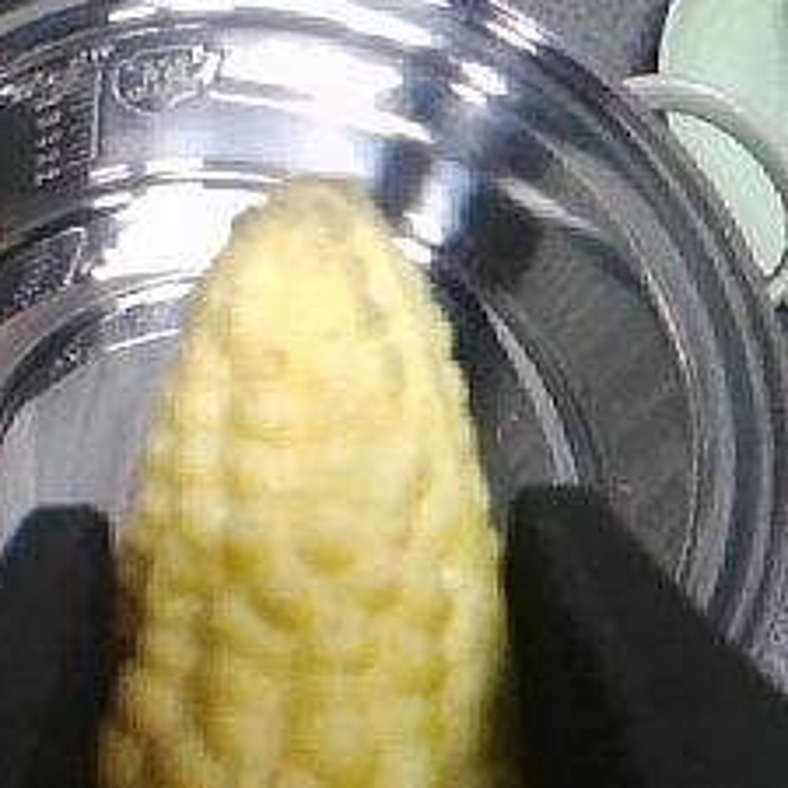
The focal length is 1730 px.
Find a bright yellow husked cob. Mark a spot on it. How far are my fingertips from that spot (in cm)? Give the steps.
Where the fingertips would meet: pixel (306, 609), depth ≈ 12.0 cm
Bright yellow husked cob: pixel (358, 576), depth ≈ 10.1 cm
Ahead = object depth − fingertip depth = 10.1 − 12.0 = -1.9 cm
Right of the fingertips ≈ 0.3 cm
Down from the fingertips ≈ -0.7 cm
Straight-line distance = √(ahead² + right² + down²) = √((-1.9)² + 0.3² + (-0.7)²) = 2.0 cm
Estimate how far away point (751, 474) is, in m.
0.388
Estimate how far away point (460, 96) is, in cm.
45.0
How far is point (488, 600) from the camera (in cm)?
10.4
